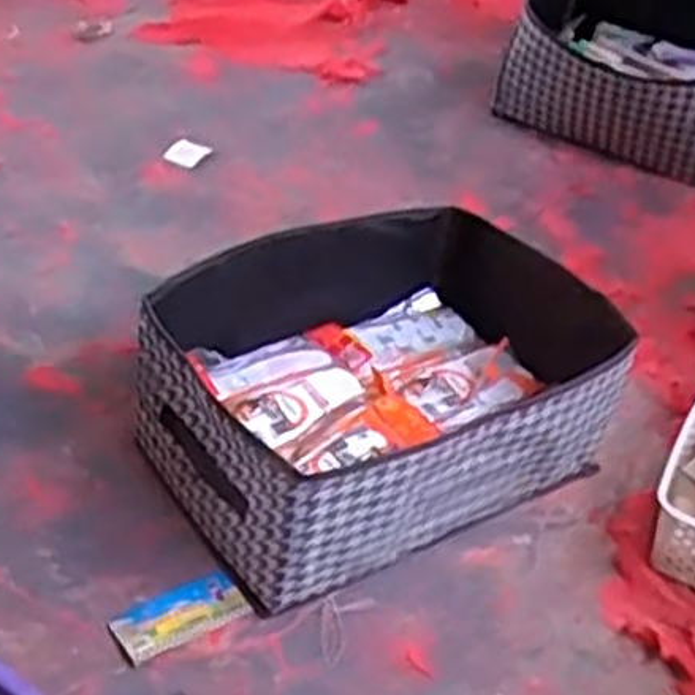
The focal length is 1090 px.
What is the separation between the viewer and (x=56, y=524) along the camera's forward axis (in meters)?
1.070

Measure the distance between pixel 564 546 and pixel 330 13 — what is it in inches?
50.44

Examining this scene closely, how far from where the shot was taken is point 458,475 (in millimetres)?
1009

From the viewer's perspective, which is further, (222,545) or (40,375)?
(40,375)

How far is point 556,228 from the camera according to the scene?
1610mm

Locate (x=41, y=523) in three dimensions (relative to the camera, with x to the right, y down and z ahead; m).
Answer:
(-0.305, 0.175, 1.070)

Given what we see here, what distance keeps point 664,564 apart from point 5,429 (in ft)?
2.294

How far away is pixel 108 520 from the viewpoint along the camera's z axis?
1082 mm

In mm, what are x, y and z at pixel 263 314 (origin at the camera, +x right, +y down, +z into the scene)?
(-90, -35, 1172)

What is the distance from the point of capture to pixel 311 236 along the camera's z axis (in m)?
1.168

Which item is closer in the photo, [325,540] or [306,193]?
[325,540]

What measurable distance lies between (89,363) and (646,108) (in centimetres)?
93.2

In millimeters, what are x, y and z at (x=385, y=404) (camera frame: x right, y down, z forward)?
(39, 59, 1136)

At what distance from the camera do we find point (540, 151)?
178.5 cm

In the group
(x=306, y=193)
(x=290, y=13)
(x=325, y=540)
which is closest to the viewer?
(x=325, y=540)

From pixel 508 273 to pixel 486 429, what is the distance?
0.358 metres

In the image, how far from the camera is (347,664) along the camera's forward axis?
97.1 cm

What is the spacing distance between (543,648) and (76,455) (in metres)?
0.511

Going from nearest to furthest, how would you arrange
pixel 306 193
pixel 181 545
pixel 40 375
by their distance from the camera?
pixel 181 545, pixel 40 375, pixel 306 193

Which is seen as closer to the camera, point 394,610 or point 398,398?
point 394,610

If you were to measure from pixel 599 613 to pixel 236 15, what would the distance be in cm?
135.7

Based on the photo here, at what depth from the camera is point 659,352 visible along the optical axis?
135.9 cm

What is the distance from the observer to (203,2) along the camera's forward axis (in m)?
2.008
